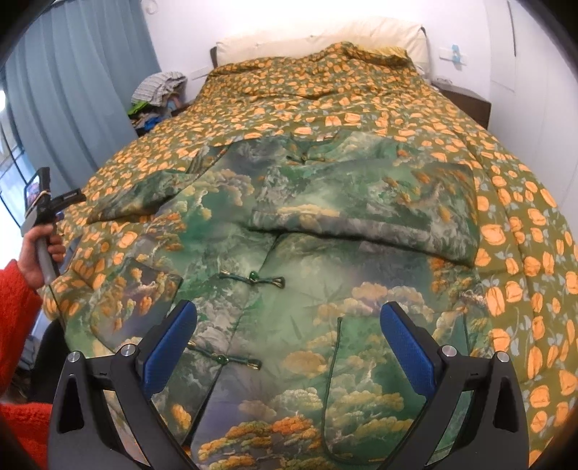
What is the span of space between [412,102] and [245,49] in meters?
1.387

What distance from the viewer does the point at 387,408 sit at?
13.0cm

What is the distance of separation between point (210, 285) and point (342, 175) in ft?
0.818

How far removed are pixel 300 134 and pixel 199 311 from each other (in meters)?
0.512

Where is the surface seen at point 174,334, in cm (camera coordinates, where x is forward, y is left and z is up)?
(8.2, 4.9, -4.2)

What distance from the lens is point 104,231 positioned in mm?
445

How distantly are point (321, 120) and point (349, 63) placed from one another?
886mm

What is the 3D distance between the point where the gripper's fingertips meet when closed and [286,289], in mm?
104

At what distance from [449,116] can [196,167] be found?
848mm

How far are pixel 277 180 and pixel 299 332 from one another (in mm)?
243

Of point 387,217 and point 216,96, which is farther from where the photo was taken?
point 216,96

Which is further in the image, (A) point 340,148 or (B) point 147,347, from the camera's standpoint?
(A) point 340,148

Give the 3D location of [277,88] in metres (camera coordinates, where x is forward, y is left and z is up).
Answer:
(1.063, 0.049, 0.865)

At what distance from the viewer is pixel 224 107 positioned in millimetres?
1064

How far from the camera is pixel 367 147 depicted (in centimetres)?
40.5

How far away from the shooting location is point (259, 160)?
453 mm

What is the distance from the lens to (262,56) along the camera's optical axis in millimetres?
1275

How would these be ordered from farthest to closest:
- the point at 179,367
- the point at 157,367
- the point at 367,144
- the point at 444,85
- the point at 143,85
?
the point at 143,85 → the point at 444,85 → the point at 367,144 → the point at 179,367 → the point at 157,367

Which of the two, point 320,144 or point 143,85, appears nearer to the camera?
point 320,144

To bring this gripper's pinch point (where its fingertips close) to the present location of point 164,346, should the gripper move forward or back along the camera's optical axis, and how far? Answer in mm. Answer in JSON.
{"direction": "back", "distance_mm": 57}

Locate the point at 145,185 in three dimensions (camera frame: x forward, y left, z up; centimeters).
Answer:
(48.0, 36.6, 13.9)

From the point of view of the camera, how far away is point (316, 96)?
35.72 inches

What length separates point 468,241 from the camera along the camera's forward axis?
212 mm

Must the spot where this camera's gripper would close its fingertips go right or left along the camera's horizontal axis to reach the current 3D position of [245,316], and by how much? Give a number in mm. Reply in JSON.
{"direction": "left", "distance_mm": 45}

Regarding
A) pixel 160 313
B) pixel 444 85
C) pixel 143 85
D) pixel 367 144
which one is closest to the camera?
pixel 160 313

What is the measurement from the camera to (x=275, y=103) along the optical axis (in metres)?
0.902

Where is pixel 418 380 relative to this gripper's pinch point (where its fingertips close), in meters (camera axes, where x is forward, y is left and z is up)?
(-0.068, -0.050, -0.018)
